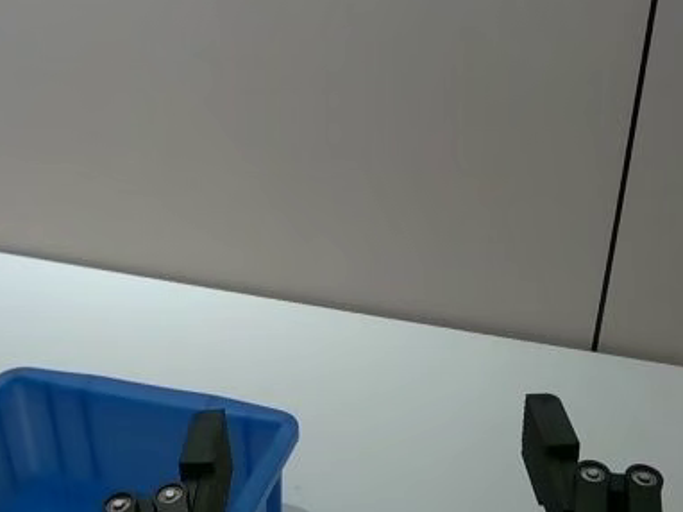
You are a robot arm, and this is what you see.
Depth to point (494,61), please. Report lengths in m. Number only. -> 0.500
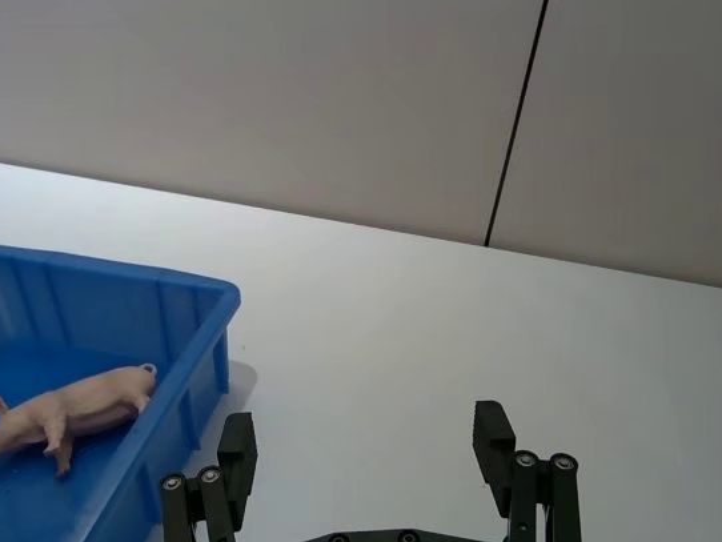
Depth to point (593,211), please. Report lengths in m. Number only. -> 0.489
